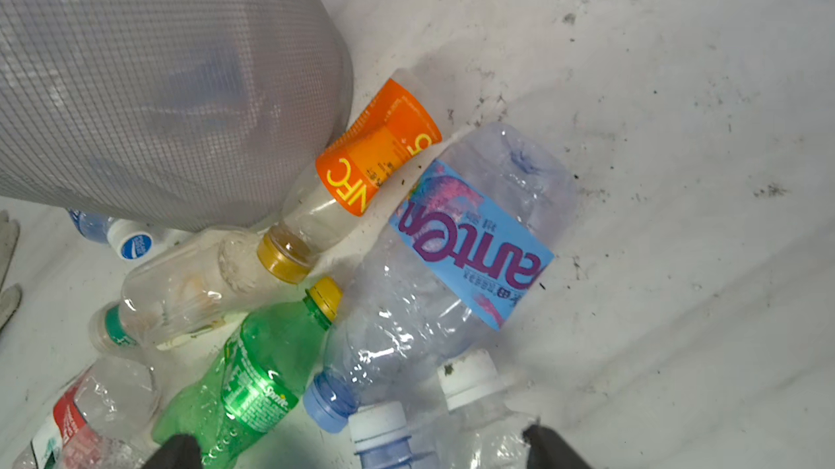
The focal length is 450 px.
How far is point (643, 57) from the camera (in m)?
0.269
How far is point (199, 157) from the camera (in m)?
0.256
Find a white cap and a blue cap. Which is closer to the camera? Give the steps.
White cap: pixel (467, 375), depth ~ 23.0 cm
Blue cap: pixel (327, 400), depth ~ 26.3 cm
Comparison: 23.0 < 26.3
Answer: white cap
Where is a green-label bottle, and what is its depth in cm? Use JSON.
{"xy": [230, 407], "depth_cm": 27.3}
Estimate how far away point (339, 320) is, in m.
0.272
